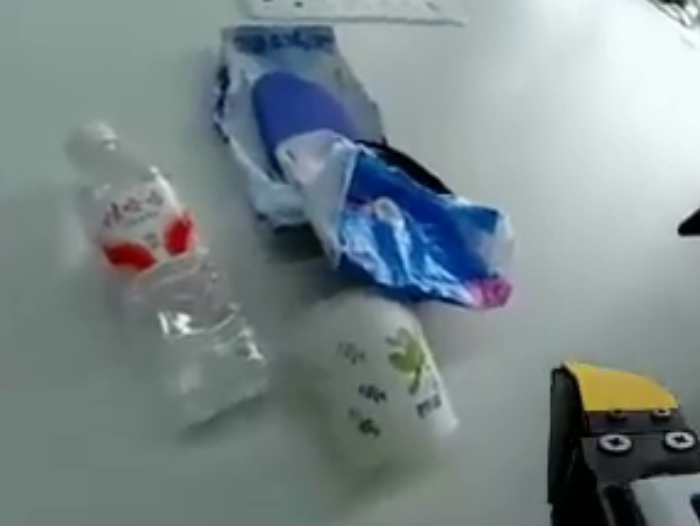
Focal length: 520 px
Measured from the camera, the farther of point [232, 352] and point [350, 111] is point [350, 111].
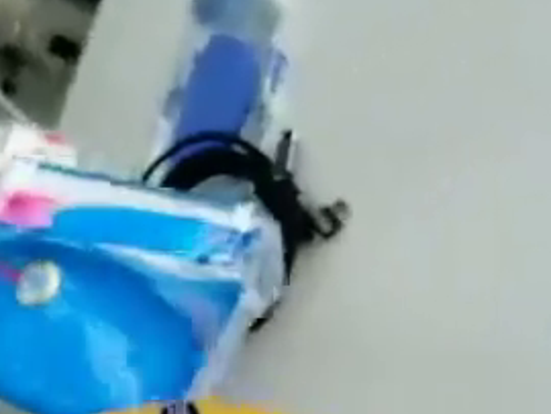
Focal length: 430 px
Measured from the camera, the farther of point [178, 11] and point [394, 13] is point [178, 11].
